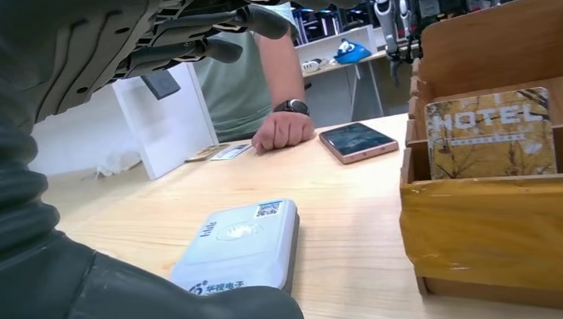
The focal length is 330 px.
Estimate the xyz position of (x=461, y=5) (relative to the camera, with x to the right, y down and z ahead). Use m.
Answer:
(0.991, -0.850, 1.806)

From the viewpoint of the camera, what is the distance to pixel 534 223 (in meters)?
0.141

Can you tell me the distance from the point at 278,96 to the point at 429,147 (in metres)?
0.514

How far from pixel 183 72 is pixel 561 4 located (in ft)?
1.957

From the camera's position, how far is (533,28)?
0.756 ft

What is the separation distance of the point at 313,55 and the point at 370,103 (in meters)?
0.691

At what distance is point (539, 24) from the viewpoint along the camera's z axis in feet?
0.749

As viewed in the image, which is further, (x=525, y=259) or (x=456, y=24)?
(x=456, y=24)

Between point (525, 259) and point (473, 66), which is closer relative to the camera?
point (525, 259)

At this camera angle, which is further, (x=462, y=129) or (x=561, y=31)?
(x=561, y=31)

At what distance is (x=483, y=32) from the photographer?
24.3cm

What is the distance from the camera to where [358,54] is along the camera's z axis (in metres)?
2.644

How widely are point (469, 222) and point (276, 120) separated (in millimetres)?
433

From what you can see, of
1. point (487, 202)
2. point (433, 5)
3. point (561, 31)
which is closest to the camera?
point (487, 202)

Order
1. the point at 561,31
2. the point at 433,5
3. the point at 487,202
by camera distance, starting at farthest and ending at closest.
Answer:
the point at 433,5
the point at 561,31
the point at 487,202

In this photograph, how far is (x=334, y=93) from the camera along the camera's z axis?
314.9 cm

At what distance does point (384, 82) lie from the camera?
295.0 cm

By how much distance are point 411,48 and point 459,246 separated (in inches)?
88.85

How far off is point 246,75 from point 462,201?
84.1 cm

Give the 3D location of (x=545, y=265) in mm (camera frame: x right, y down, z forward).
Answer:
(115, 46, 146)

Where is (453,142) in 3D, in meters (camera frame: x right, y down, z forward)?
(0.089, -0.009, 0.171)

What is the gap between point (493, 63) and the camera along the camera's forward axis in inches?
9.79

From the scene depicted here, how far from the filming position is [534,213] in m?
0.139
